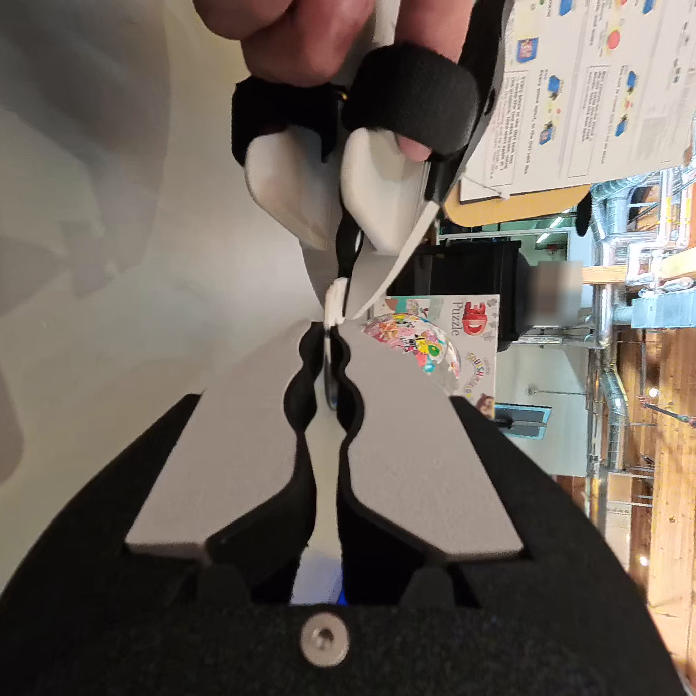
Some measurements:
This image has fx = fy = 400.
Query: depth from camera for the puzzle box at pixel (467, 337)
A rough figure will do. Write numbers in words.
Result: Six hundred thirty-seven millimetres.
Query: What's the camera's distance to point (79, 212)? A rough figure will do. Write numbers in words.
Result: One hundred thirty-nine millimetres.
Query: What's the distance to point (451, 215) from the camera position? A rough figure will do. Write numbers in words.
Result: Five hundred sixty-two millimetres.
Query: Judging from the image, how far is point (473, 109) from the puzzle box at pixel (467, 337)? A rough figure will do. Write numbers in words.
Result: Five hundred thirty millimetres.
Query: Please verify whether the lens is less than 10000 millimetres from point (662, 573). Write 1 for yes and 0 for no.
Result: 1
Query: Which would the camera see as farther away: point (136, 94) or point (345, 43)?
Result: Point (136, 94).
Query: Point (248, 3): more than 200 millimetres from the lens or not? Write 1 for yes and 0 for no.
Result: 0
